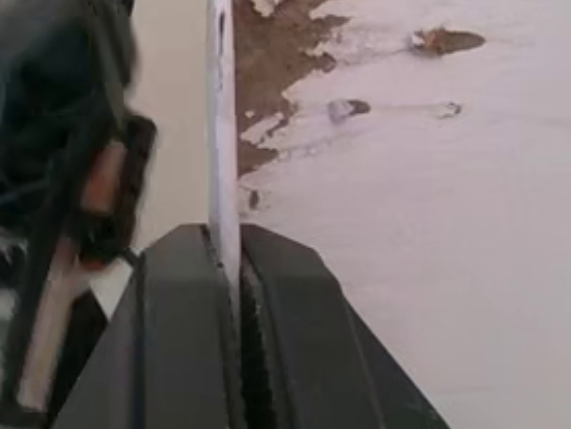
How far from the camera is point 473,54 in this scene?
149 millimetres

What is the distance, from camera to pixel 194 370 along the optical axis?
6.9 cm

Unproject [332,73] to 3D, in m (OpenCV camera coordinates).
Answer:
(0.008, -0.024, 0.141)

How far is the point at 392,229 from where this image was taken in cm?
13.2

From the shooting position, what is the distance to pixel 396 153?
0.137 m

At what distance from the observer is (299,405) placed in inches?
2.65

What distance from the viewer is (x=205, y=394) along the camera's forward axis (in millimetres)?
67

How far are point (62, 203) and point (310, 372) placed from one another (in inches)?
3.67

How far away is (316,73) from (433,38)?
24 mm

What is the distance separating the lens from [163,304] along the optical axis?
76 mm

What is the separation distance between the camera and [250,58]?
13.8cm

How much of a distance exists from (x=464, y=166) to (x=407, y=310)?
28mm

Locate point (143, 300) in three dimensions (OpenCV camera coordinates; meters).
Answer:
(-0.013, 0.008, 0.076)

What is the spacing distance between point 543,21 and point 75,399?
120 millimetres

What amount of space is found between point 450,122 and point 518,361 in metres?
0.041

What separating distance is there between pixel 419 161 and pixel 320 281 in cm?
6.1

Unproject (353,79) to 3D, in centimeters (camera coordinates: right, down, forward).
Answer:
(1.1, -2.3, 14.1)

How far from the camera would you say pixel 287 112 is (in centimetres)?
13.5
